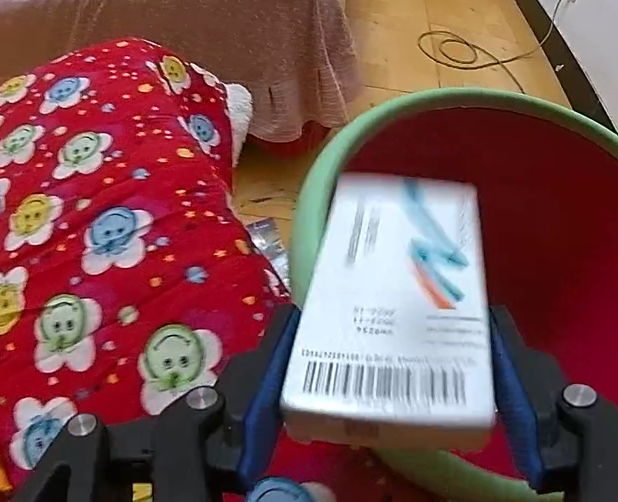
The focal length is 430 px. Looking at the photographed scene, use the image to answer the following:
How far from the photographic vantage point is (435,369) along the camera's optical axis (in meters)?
0.094

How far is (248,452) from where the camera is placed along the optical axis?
74 millimetres

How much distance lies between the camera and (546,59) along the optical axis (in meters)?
1.366

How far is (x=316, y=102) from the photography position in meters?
0.782

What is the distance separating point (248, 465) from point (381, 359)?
0.040 metres

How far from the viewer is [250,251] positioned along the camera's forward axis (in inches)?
8.16

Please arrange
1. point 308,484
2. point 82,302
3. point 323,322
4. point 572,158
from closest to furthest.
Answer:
point 323,322 → point 308,484 → point 82,302 → point 572,158

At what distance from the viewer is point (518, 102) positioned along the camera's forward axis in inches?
9.51

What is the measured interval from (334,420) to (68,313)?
0.479ft

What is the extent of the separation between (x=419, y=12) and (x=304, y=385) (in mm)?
1742

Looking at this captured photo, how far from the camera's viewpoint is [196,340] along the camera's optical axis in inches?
6.77

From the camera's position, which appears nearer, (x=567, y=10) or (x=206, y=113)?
(x=206, y=113)

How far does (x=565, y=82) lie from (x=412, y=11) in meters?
0.664

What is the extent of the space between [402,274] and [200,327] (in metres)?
0.099

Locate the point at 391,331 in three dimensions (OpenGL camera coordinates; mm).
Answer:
(19, -19, -101)

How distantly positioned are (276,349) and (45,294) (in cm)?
14.6

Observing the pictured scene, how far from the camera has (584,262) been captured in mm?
284

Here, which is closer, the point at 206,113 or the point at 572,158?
the point at 572,158

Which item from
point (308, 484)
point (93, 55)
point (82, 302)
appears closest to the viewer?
point (308, 484)

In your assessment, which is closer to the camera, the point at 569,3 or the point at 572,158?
the point at 572,158

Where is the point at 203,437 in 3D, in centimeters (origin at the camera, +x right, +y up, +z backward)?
(-2.1, -3.5, -7.5)

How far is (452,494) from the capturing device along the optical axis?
0.139m

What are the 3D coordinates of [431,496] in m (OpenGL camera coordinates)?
(0.042, -0.097, -0.145)
